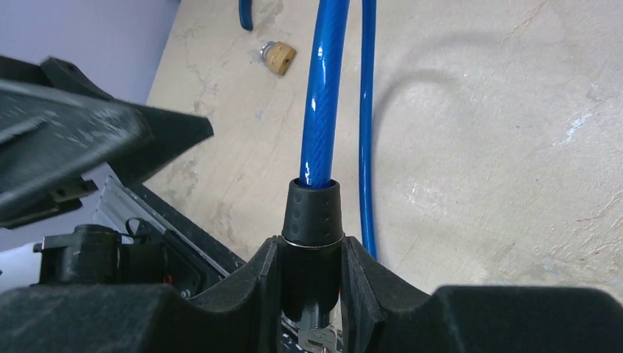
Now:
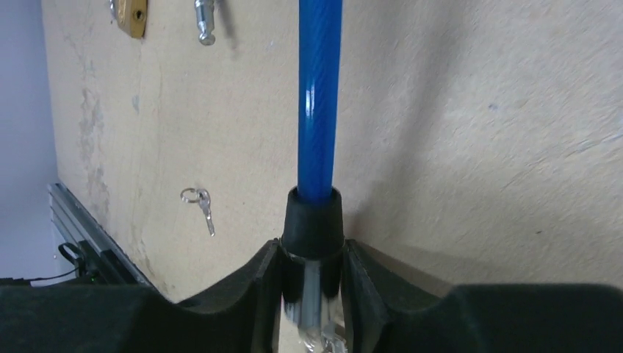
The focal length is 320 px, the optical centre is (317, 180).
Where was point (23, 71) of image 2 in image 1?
[132, 83]
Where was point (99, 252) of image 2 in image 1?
[163, 230]
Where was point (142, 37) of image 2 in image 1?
[282, 75]
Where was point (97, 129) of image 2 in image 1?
hidden
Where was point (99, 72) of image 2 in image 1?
[222, 92]
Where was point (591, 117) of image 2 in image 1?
[557, 132]
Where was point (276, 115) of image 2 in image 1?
[390, 126]
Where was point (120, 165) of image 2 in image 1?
[223, 157]
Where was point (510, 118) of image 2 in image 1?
[524, 132]
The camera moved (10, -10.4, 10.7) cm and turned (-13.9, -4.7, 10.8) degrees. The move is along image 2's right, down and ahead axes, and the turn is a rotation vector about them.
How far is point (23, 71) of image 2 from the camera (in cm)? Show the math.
Match in image 1: (132, 83)
Lens distortion: small
With the camera's turn undone = (132, 83) rotated by (13.9, 4.7, -10.8) degrees = (127, 35)
Parallax in x = 127 - 23 = 104 px
Pixels from centre = 127 - 317 = -190 px
Depth = (focal length · move right - pixels from centre · move ahead) / parallax = (320 · 10 - (-190) · 10.7) / 104 = (3200 - (-2033)) / 104 = 5233 / 104 = 50.3 cm
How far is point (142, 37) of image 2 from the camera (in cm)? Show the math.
Match in image 1: (282, 75)
Lens distortion: small
With the camera's turn undone = (282, 75) rotated by (13.9, 4.7, -10.8) degrees = (277, -11)
Parallax in x = 277 - 142 = 135 px
Pixels from centre = 277 - 317 = -40 px
Depth = (focal length · move right - pixels from centre · move ahead) / parallax = (320 · 10 - (-40) · 10.7) / 135 = (3200 - (-428)) / 135 = 3628 / 135 = 26.9 cm
